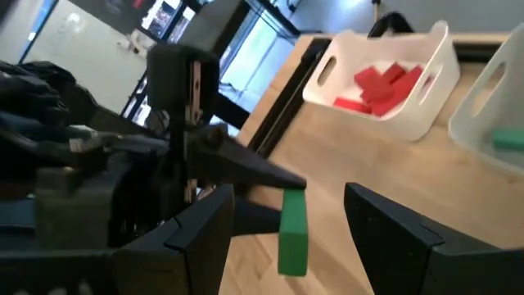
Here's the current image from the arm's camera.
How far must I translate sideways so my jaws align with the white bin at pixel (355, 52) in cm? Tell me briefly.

Roughly 14.5 centimetres right for the white bin at pixel (355, 52).

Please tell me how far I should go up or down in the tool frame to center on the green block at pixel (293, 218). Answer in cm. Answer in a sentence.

The TCP, moving up or down in the end effector's frame to center on the green block at pixel (293, 218), needs to go 2.8 centimetres down.

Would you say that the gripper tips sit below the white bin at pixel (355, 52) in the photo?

Yes.

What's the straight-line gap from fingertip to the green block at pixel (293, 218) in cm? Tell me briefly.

About 3.6 centimetres from the green block at pixel (293, 218).

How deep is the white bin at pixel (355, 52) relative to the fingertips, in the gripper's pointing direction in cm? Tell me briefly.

Approximately 40.2 centimetres.

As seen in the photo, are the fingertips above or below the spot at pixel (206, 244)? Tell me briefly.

The fingertips appear above the spot at pixel (206, 244) in the photo.

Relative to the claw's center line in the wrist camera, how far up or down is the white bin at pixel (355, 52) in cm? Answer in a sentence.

You need 4.9 centimetres up.

